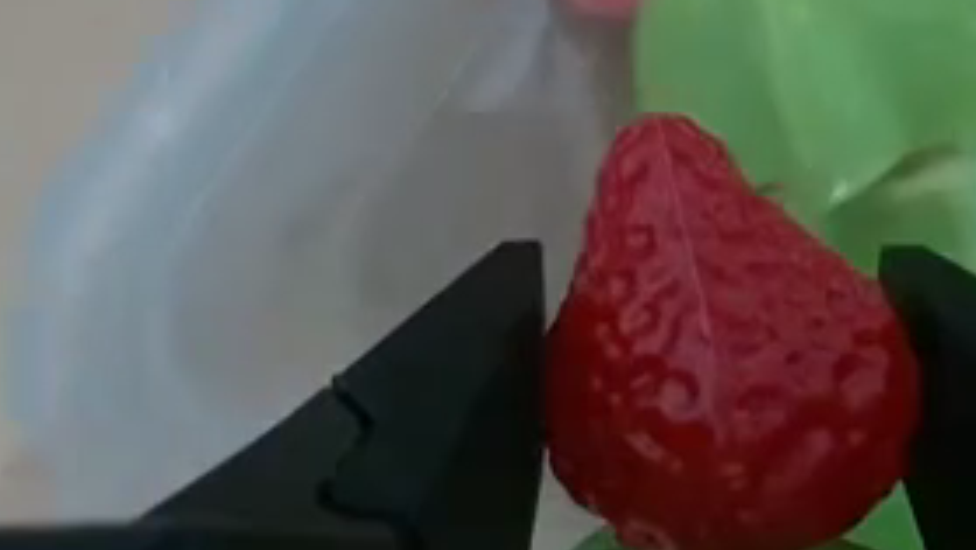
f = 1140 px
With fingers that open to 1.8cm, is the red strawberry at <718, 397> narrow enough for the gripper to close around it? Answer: no
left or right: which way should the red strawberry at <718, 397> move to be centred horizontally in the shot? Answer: left
